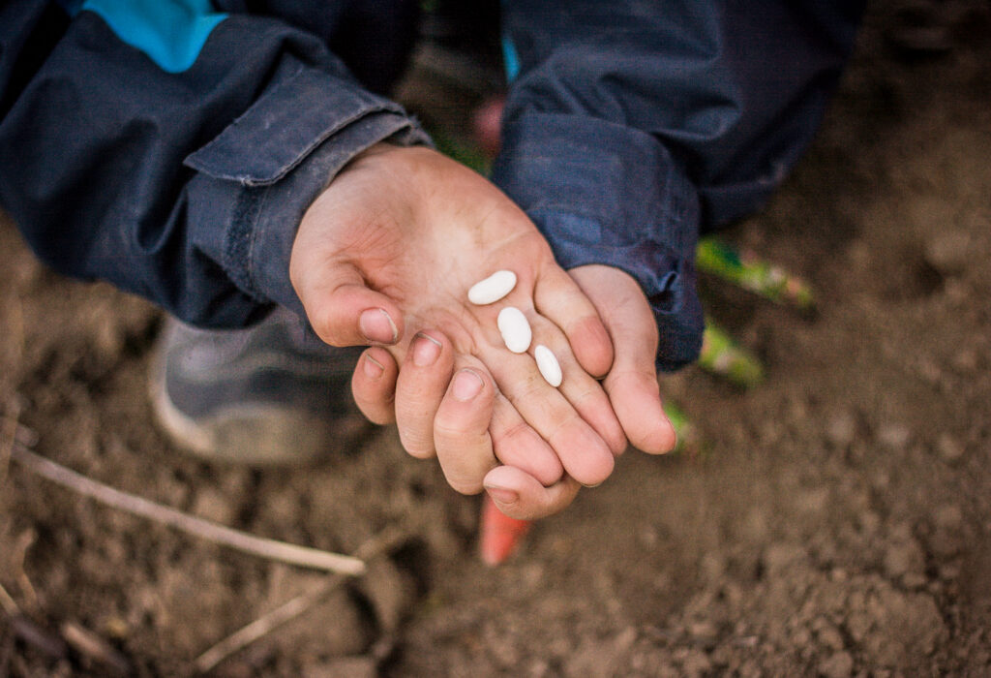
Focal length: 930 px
Prompt: What's the camera depth reading for the dry twig at x=187, y=519? No need to be exact.
Response: Estimated at 39 centimetres.

Prompt: How broad is the gray sneaker at x=255, y=392? No need to be exact.
Response: About 7 centimetres across.

Prompt: how long the dry twig at x=187, y=519 is? No need to be exact.
Response: It's about 15 centimetres long.

Prompt: Could you estimate how far the gray sneaker at x=255, y=392 is from the camera? No need to be exact.
Response: It's about 42 centimetres away.

